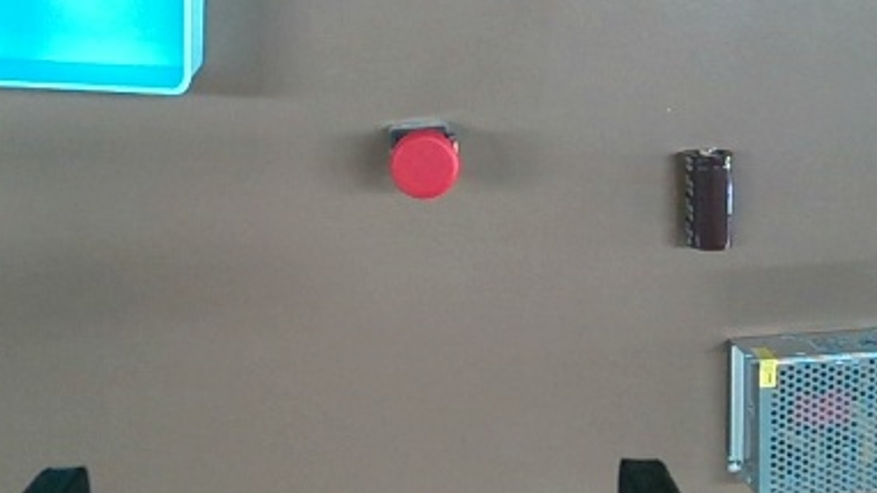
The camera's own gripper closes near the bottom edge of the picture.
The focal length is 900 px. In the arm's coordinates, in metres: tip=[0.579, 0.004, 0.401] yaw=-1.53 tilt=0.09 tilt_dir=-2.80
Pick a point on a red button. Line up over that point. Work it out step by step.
Red button: pixel (422, 160)
Where the gripper would land: (384, 137)
Error right in the picture ≈ 0.022 m
Error up in the picture ≈ -0.002 m
Picture right, in the arm's axes = (cos(yaw), sin(yaw)) = (cos(-1.53), sin(-1.53)) = (0.041, -0.999)
Picture up, in the arm's axes = (-sin(yaw), cos(yaw)) = (0.999, 0.041)
Move = error right × picture right + error up × picture up = 0.022 × (0.041, -0.999) + (-0.002) × (0.999, 0.041) = (-0.001, -0.022) m
New position = tip + move = (0.579, 0.004) + (-0.001, -0.022) = (0.578, -0.018) m
Distance to move = √((-0.001)² + (-0.022)²) = 0.022 m
Lined up to begin with (within 0.02 m)? 0.022 ≥ 0.02, so no
